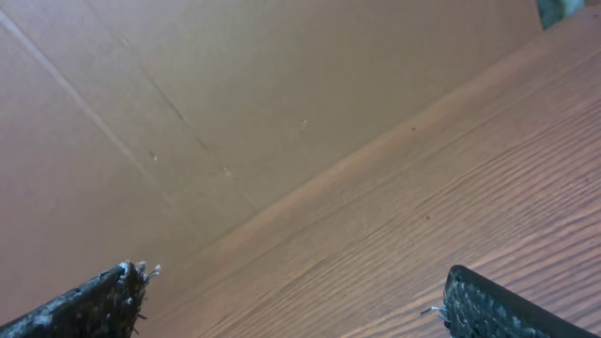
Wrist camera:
> Give me the direct distance from the point at column 336, row 43 to the point at column 128, row 154. Measure in centimeters.
46.3
> Give me the direct distance from the point at column 487, row 21 to the point at column 325, row 217. Measure in centimeters.
47.6
> Give me the direct distance from the point at column 433, row 107 to the point at column 206, row 167. Measure in centimeters.
46.4
